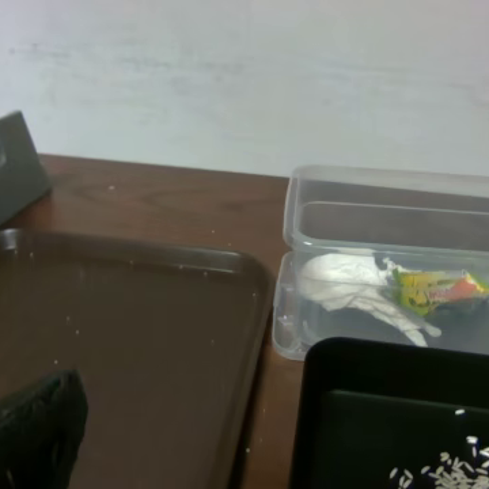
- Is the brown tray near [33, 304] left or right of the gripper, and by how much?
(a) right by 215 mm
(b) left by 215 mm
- b
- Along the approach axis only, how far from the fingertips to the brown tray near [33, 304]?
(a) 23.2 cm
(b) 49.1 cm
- a
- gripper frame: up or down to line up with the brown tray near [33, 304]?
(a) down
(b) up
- a
